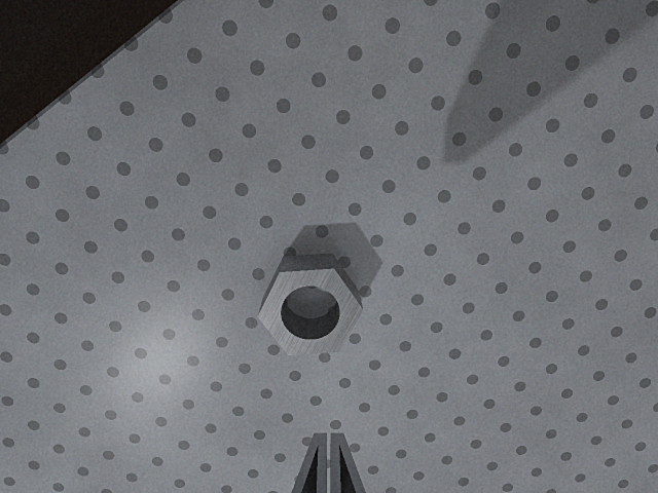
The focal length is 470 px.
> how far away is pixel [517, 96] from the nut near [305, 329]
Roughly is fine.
0.13 m.
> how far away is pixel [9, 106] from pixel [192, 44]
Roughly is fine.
0.36 m.
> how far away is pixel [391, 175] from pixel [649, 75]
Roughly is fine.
0.11 m.
